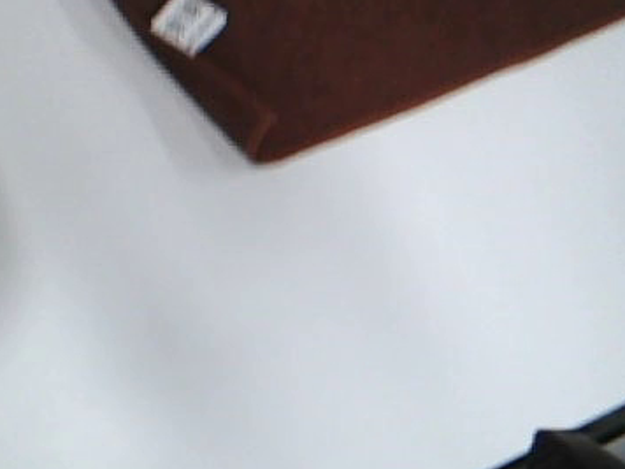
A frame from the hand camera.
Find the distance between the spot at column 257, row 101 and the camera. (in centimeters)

39.3 cm

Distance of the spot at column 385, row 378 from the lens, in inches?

16.5 in

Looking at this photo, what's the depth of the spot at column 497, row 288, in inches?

17.0 in

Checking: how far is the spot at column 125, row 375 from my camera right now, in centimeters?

39.7 cm

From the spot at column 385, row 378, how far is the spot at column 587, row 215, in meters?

0.130 m

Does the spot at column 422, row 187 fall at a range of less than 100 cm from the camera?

yes

